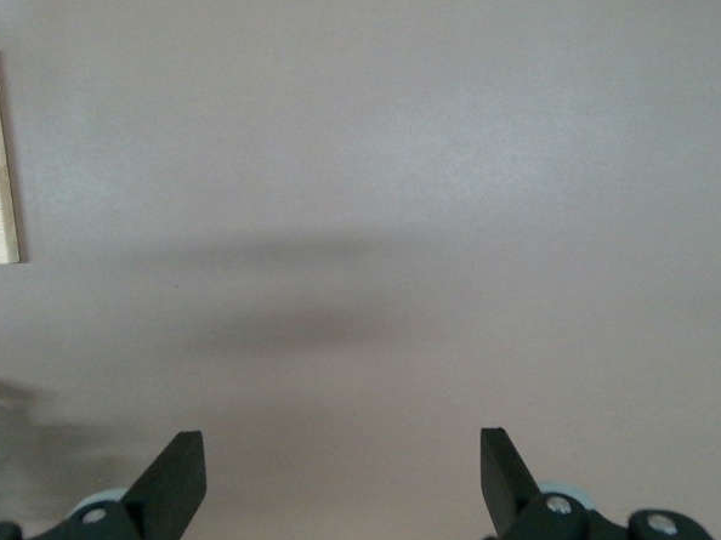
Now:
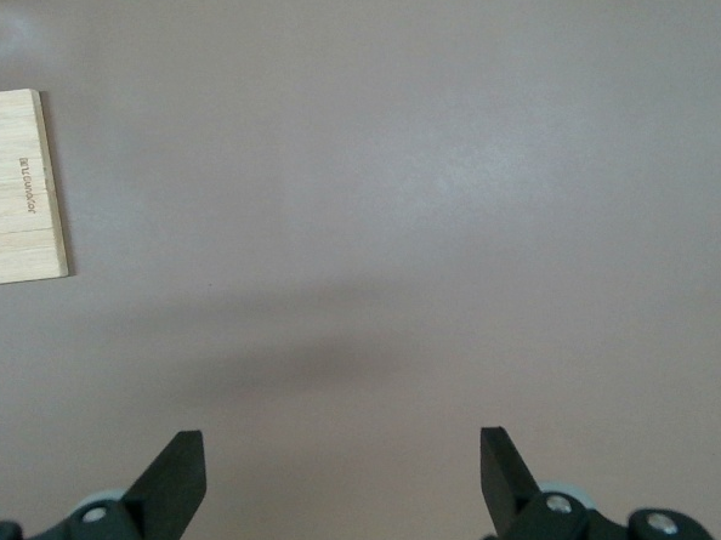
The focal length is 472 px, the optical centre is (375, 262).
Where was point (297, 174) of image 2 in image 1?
[281, 170]
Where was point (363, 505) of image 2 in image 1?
[328, 532]
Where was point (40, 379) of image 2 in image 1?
out of view
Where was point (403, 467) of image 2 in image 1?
[374, 497]
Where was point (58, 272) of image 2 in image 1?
[7, 258]
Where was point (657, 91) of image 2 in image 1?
[698, 109]
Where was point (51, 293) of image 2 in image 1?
[0, 279]
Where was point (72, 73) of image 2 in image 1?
[29, 32]
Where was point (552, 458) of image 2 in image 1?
hidden
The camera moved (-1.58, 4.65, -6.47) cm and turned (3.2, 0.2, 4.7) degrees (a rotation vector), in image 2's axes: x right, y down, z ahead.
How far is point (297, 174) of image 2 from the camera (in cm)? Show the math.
Match in image 1: (281, 170)
Lens distortion: small
Corrected for the turn = (281, 170) rotated by (-3.2, -0.2, -4.7) degrees = (274, 205)
Shift in y = 205 - 174 = 31 px
Pixels from centre = 205 - 262 = -57 px
Depth = (focal length * move down - pixels from centre * move ahead) / shift = (472 * 4.65 - (-57) * (-6.47)) / 31 = (2194.8 - 368.79) / 31 = 1826.01 / 31 = 58.9 cm
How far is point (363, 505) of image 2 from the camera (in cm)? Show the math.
Match in image 1: (328, 532)
Lens distortion: small
Corrected for the turn = (328, 532) rotated by (-3.2, -0.2, -4.7) degrees = (349, 571)
Shift in y = 571 - 505 = 66 px
Pixels from centre = 571 - 262 = 309 px
Depth = (focal length * move down - pixels from centre * move ahead) / shift = (472 * 4.65 - 309 * (-6.47)) / 66 = (2194.8 - (-1999.23)) / 66 = 4194.03 / 66 = 63.5 cm
